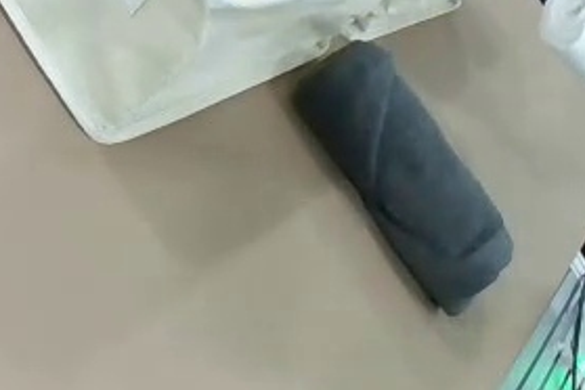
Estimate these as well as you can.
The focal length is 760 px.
**Question:** 2 inches: is the dark grey towel roll wider than that? Answer yes or no.
**Answer:** yes

**Question:** Along its longest axis, how long is the dark grey towel roll?
**Answer:** about 8 inches

**Question:** Work out how far the dark grey towel roll is from the camera's viewpoint.
**Answer:** about 21 inches

